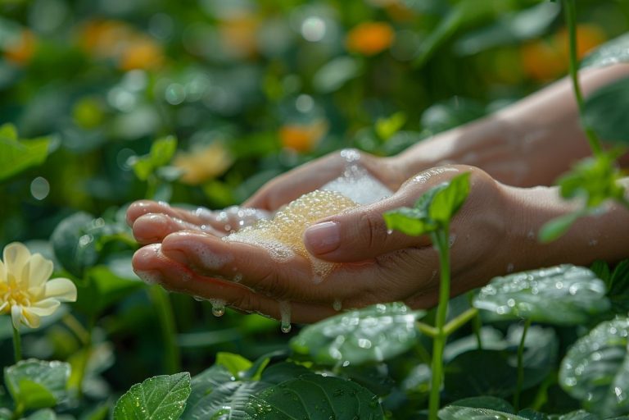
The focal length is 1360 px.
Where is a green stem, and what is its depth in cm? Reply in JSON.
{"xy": [520, 366], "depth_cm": 69.7}
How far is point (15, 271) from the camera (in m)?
0.693
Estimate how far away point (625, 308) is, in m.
0.653
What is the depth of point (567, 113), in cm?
88.1
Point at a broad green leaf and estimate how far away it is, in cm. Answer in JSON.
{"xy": [545, 295], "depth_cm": 60.4}
